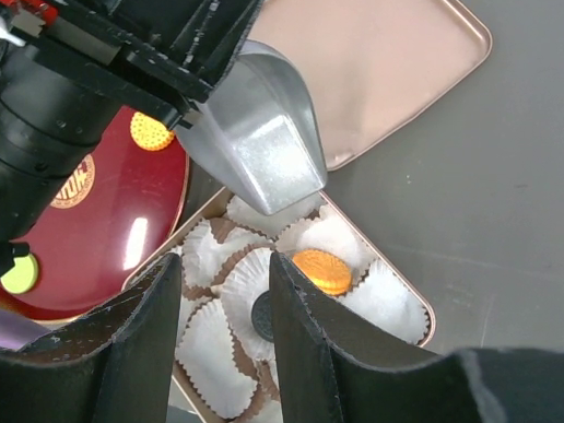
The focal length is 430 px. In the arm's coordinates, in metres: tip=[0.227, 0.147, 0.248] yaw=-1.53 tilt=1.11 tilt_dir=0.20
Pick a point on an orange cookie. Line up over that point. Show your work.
Orange cookie: at (320, 266)
Where the gripper would land: (306, 283)
Gap right in the picture ≈ 0.016 m
Gap up in the picture ≈ 0.012 m
Picture right, in the arm's axes = (cos(yaw), sin(yaw)) = (cos(-1.53), sin(-1.53)) = (0.041, -0.999)
Picture up, in the arm's axes = (-sin(yaw), cos(yaw)) = (0.999, 0.041)
Move = gap right × picture right + gap up × picture up = 0.016 × (0.041, -0.999) + 0.012 × (0.999, 0.041) = (0.013, -0.015) m
New position = tip + move = (0.227, 0.147) + (0.013, -0.015) = (0.240, 0.132) m
Length of the move = √(0.013² + (-0.015)²) = 0.01985 m
Lined up before moving (within 0.02 m)? 0.01985 < 0.02, so yes
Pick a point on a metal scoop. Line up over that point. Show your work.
Metal scoop: at (253, 137)
Where the gripper would land: (306, 283)
Gap right in the picture ≈ -0.010 m
Gap up in the picture ≈ 0.078 m
Picture right, in the arm's axes = (cos(yaw), sin(yaw)) = (cos(-1.53), sin(-1.53)) = (0.041, -0.999)
Picture up, in the arm's axes = (-sin(yaw), cos(yaw)) = (0.999, 0.041)
Move = gap right × picture right + gap up × picture up = -0.010 × (0.041, -0.999) + 0.078 × (0.999, 0.041) = (0.078, 0.013) m
New position = tip + move = (0.227, 0.147) + (0.078, 0.013) = (0.305, 0.160) m
Length of the move = √(0.078² + 0.013²) = 0.079 m
Lined up before moving (within 0.02 m)? 0.079 ≥ 0.02, so no
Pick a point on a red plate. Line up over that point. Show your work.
Red plate: at (117, 210)
Where the gripper would land: (306, 283)
Gap right in the picture ≈ -0.184 m
Gap up in the picture ≈ 0.072 m
Picture right, in the arm's axes = (cos(yaw), sin(yaw)) = (cos(-1.53), sin(-1.53)) = (0.041, -0.999)
Picture up, in the arm's axes = (-sin(yaw), cos(yaw)) = (0.999, 0.041)
Move = gap right × picture right + gap up × picture up = -0.184 × (0.041, -0.999) + 0.072 × (0.999, 0.041) = (0.064, 0.187) m
New position = tip + move = (0.227, 0.147) + (0.064, 0.187) = (0.291, 0.334) m
Length of the move = √(0.064² + 0.187²) = 0.198 m
Lined up before moving (within 0.02 m)? 0.198 ≥ 0.02, so no
